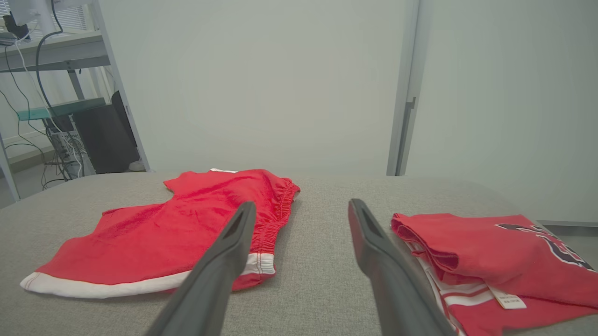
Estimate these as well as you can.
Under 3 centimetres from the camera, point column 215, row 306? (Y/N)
N

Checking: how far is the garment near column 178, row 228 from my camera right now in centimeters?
34.0 centimetres

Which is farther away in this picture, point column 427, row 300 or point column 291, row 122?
point column 291, row 122

